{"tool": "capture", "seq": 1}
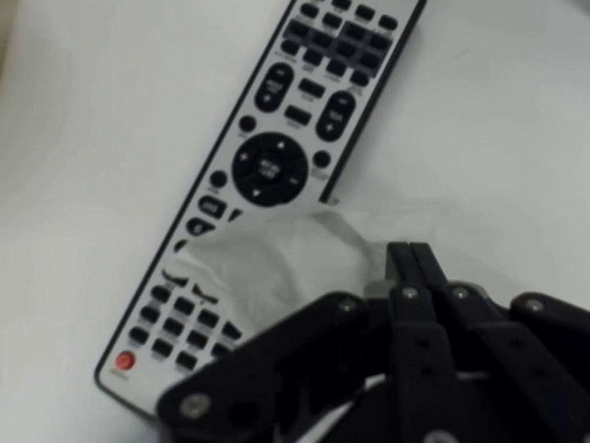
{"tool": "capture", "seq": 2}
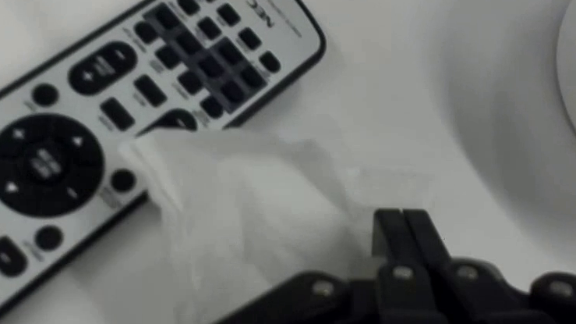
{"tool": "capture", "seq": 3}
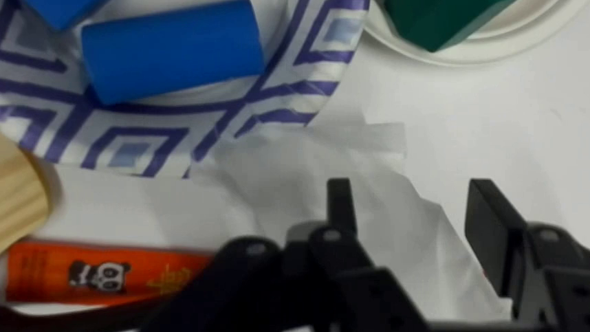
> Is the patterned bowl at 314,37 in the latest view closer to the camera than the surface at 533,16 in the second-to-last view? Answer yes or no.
Yes.
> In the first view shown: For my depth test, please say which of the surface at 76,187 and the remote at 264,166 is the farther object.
The surface at 76,187.
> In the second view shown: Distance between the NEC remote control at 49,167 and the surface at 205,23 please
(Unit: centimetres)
Roughly 6.7cm.
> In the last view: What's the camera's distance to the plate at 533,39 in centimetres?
Roughly 21.9cm.
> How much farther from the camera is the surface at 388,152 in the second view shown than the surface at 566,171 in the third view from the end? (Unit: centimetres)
3.7cm.
